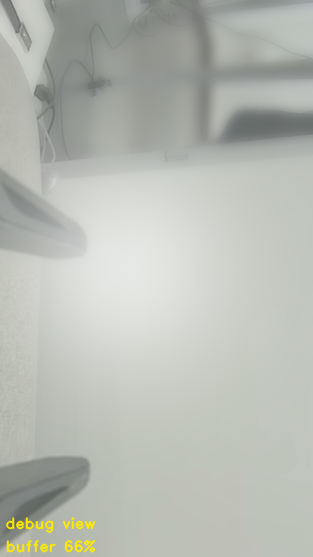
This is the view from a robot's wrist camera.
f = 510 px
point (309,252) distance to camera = 60.0 cm
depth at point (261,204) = 62.0 cm
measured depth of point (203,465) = 58.9 cm
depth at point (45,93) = 114.9 cm
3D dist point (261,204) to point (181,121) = 222.8 cm
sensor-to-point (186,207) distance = 64.0 cm
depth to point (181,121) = 272.9 cm
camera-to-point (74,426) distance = 63.4 cm
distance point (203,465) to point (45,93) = 90.0 cm
